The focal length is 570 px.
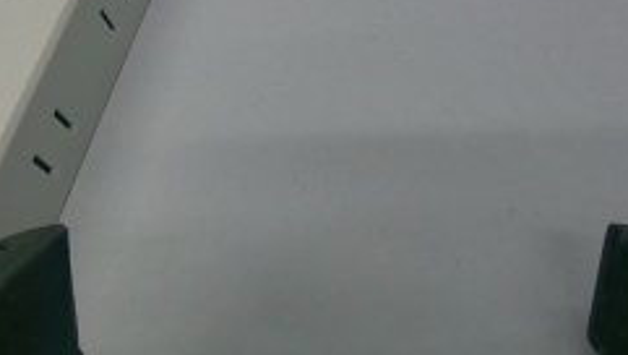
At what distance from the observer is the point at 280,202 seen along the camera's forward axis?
0.127 metres

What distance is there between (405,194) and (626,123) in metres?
0.048

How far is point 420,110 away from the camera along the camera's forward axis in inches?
5.22

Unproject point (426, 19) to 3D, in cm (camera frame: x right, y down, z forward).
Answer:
(2.8, -3.9, 14.5)

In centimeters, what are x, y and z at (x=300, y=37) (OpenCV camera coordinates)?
(-0.4, -3.6, 14.9)

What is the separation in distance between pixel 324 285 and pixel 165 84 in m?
0.071

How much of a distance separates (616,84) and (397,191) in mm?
53

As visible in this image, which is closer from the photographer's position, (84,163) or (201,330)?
(201,330)

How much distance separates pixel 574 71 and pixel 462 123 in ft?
0.090

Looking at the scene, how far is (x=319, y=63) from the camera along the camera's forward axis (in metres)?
0.144

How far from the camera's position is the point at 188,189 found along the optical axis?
13.2 cm

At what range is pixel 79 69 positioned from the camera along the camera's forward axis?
0.457ft

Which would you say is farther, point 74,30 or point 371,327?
point 74,30

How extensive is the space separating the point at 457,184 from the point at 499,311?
0.028 meters

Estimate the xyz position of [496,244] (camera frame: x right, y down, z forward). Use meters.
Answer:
(0.036, 0.013, 0.115)

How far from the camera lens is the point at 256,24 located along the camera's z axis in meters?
0.154

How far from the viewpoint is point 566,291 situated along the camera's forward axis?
0.108m

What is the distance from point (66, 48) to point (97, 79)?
0.041 feet

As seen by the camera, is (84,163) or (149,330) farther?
(84,163)

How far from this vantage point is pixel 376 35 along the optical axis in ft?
0.477

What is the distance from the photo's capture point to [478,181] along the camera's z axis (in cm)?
12.2
